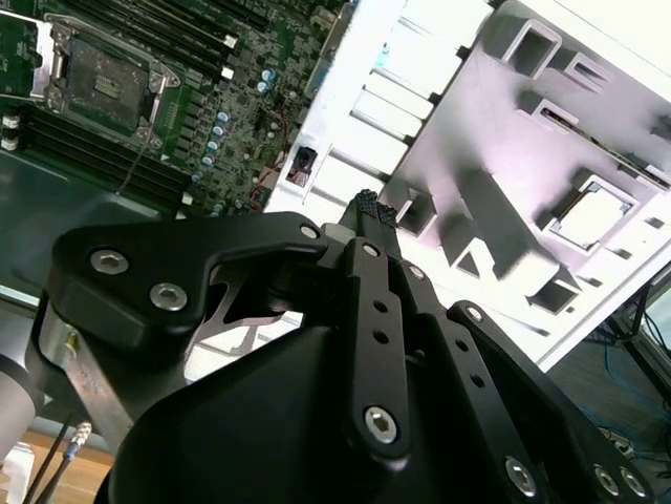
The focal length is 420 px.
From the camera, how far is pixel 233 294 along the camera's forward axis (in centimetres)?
10.0

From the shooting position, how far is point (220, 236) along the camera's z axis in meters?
0.10

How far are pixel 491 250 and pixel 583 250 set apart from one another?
0.16 m

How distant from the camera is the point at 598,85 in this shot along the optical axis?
30.5cm

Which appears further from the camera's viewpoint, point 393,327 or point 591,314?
point 591,314

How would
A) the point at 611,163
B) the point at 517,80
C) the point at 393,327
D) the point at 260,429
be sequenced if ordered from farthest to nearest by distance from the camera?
the point at 611,163 → the point at 517,80 → the point at 393,327 → the point at 260,429

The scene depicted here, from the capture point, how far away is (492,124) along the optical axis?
1.135ft

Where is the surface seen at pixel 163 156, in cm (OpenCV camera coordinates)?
(-14.6, -8.0, 35.5)

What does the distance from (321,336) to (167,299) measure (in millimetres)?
32

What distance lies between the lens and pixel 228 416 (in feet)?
0.20

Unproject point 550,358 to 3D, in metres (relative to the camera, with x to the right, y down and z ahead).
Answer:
(0.259, 0.129, 0.492)

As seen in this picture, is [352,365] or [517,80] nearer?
[352,365]

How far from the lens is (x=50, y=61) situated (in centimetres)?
31.1

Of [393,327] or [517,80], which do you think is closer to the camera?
[393,327]

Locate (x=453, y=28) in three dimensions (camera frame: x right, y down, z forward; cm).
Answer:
(9.1, -16.9, 31.5)

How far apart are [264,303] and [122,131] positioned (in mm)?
305

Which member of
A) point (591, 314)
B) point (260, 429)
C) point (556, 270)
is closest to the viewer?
point (260, 429)

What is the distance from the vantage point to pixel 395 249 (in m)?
0.14

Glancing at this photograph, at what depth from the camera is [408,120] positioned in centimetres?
35.2

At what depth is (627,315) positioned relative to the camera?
3.856 ft

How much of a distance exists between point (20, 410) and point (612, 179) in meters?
0.59

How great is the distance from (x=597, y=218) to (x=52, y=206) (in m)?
0.46

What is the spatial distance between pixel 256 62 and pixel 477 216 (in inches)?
8.28
